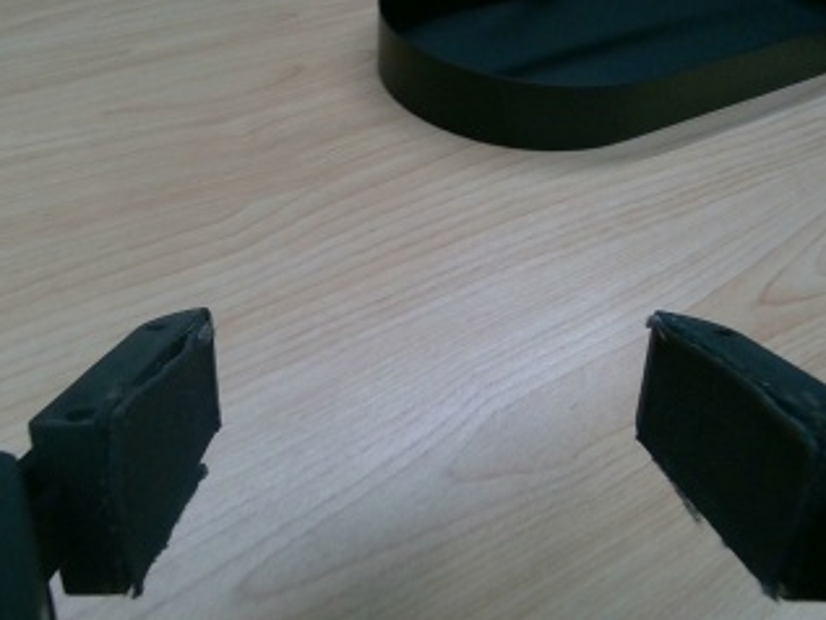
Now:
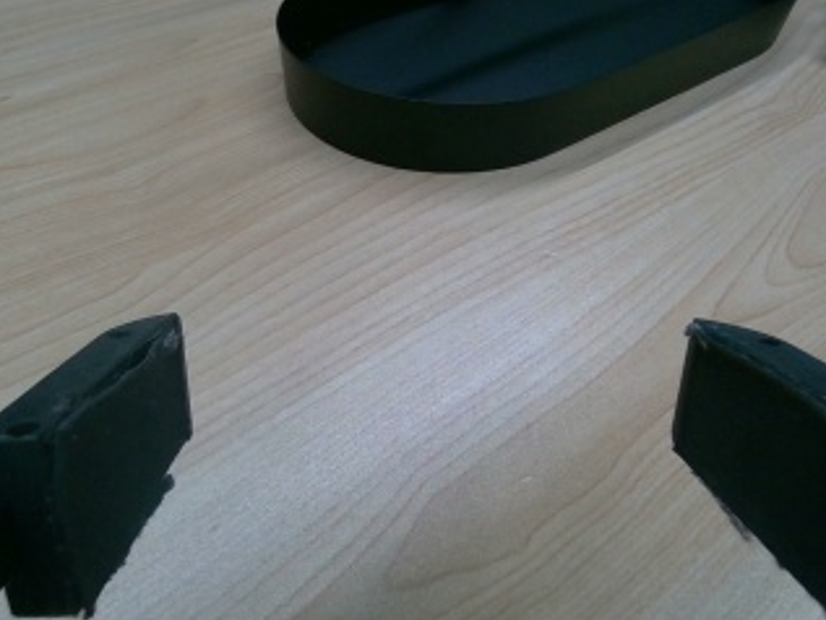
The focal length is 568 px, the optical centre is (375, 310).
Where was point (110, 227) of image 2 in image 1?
[218, 167]
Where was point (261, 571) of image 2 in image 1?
[343, 452]
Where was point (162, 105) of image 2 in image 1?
[266, 69]
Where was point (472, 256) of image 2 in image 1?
[542, 222]
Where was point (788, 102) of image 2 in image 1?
out of view
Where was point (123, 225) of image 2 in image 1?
[230, 166]
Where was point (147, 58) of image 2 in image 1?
[252, 27]
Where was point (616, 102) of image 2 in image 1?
[688, 100]
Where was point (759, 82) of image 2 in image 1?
out of view
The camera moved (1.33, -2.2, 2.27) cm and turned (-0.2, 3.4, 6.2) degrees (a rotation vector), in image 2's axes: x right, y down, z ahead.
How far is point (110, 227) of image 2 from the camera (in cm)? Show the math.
Same point in image 1: (218, 167)
Lens distortion: small
With the camera's turn undone = (218, 167) rotated by (0.2, -3.4, -6.2) degrees = (166, 182)
Disparity in x = 166 − 110 = 56 px
Pixels from centre = 166 − 375 = -209 px
Depth = (focal length × move right − pixels from centre × move ahead) / disparity = (568 × 1.33 − (-209) × 2.27) / 56 = (755.44 − (-474.43)) / 56 = 1229.87 / 56 = 22.0 cm
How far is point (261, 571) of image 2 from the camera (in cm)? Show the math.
Same point in image 1: (343, 452)
Lens distortion: small
With the camera's turn undone = (343, 452) rotated by (0.2, -3.4, -6.2) degrees = (325, 455)
Disparity in y = 455 − 571 = -116 px
Pixels from centre = 455 − 310 = 145 px
Depth = (focal length × move down − pixels from centre × move ahead) / disparity = (568 × (-2.2) − 145 × 2.27) / (-116) = (-1249.6 − 329.15) / (-116) = -1578.75 / (-116) = 13.6 cm
